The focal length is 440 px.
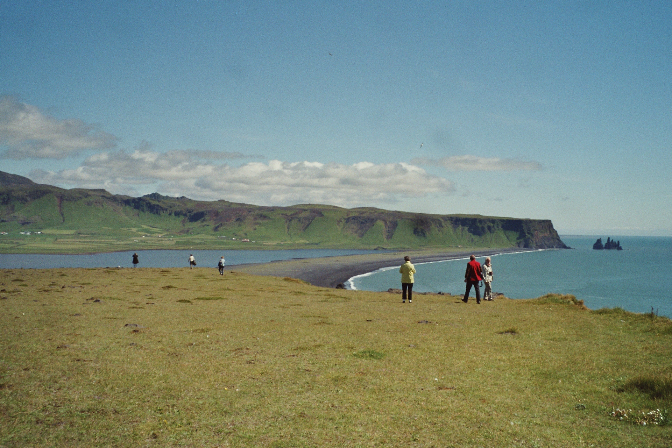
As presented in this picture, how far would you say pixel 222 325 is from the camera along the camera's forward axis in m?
18.5

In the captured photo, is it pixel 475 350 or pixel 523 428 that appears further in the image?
pixel 475 350

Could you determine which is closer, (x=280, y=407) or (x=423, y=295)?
(x=280, y=407)

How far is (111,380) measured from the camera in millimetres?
10232

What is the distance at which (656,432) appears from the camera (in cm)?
786

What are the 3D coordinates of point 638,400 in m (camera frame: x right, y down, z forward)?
(6.58, 3.86, 9.35)

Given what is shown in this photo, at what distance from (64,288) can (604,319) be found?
35525mm

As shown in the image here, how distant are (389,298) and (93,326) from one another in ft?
70.2

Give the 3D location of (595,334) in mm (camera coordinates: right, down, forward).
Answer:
(10230, 4373, 16970)

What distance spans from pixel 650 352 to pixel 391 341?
321 inches

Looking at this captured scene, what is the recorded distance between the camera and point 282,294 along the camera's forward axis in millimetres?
34574

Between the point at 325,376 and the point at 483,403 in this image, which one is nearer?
the point at 483,403

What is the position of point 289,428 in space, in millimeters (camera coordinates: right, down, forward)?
(-837, 3750, 8014)

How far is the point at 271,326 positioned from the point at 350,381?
27.1ft

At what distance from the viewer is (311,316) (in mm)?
22165

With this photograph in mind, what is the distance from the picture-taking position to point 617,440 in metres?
7.57

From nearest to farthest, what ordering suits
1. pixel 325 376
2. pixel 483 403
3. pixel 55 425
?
1. pixel 55 425
2. pixel 483 403
3. pixel 325 376

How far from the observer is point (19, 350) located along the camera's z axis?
12.2 meters

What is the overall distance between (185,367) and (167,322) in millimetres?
8024

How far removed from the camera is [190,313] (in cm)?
2186

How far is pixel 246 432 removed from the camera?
25.6ft

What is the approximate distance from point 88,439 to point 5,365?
520 cm

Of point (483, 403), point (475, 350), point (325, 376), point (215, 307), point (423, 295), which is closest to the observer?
point (483, 403)
